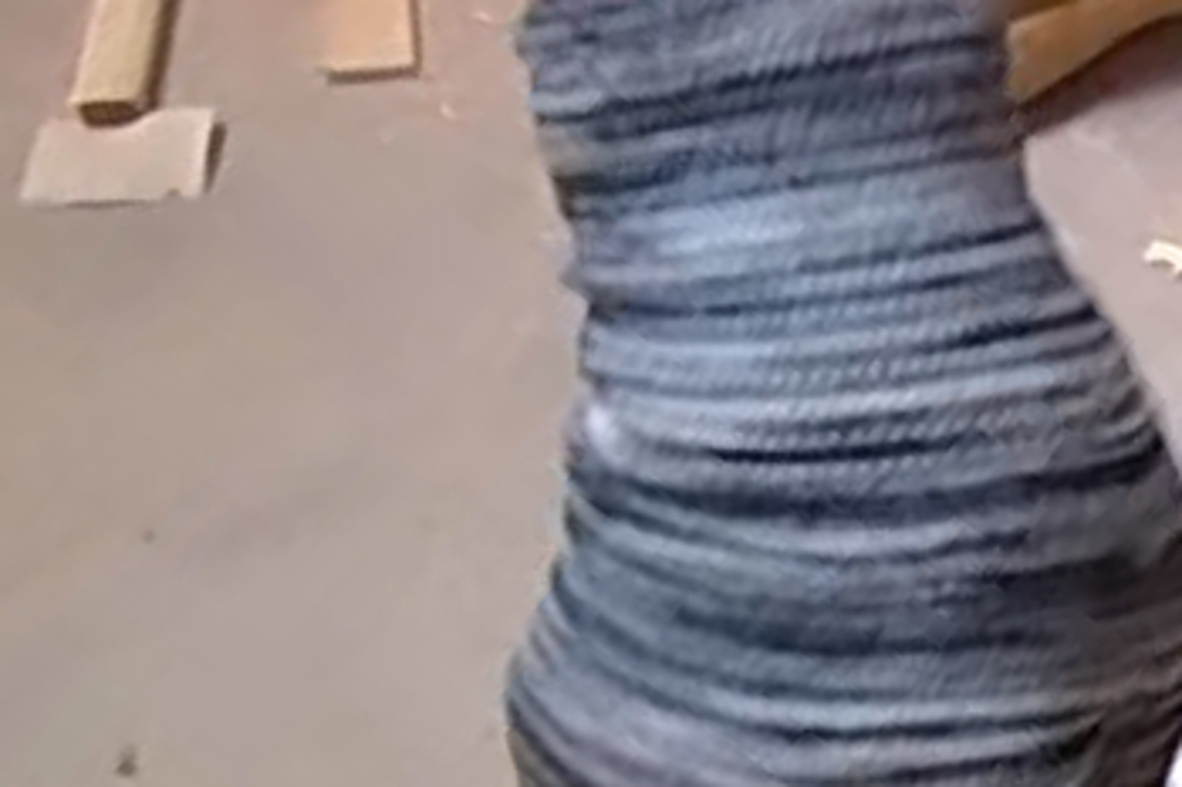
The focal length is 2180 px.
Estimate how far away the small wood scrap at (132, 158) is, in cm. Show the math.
Edges: (24, 163), (218, 154)
True size ≈ 6.6 cm
Size in pixels = √((218 − 24)² + (163 − 154)²) = 194 px
Distance = focal length × true size ÷ size in pixels = 2180 × 6.6 ÷ 194 = 74.2 cm
